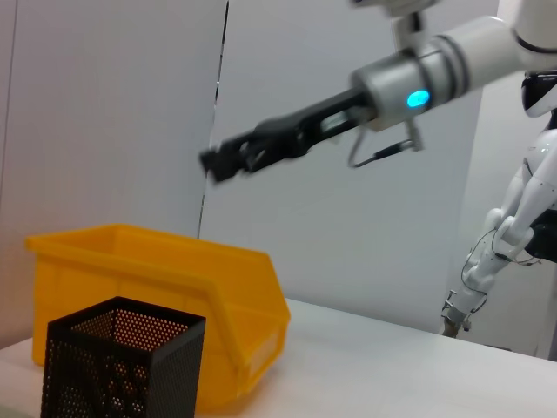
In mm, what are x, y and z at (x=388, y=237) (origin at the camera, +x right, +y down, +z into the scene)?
(174, 40, 796)

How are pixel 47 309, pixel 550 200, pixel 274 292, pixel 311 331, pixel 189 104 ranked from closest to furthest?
pixel 47 309
pixel 274 292
pixel 311 331
pixel 189 104
pixel 550 200

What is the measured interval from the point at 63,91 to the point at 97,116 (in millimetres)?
60

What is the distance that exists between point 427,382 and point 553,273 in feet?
6.691

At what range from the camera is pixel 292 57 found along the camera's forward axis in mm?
814

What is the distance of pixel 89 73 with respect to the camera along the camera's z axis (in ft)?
1.906

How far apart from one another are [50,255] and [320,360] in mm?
311

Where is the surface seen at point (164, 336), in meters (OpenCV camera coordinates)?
(-0.074, 0.086, 0.366)

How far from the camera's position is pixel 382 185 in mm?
792

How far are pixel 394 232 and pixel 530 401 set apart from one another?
11.58 inches

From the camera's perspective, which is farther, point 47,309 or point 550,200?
point 550,200

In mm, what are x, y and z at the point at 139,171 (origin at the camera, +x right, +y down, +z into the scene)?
(-175, -51, 697)

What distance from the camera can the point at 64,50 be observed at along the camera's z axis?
1.782 ft

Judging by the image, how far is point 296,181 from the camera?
0.828 m

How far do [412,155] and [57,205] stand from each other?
1.600 feet

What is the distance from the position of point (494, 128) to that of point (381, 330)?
1809 millimetres

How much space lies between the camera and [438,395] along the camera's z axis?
1.823ft

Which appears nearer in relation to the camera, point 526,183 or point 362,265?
point 362,265

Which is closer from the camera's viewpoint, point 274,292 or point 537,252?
point 274,292

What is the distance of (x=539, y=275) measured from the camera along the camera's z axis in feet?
7.619

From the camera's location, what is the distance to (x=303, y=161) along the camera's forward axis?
822 mm

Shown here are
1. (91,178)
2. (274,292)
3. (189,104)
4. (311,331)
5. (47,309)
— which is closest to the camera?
(47,309)

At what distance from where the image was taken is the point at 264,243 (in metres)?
0.851
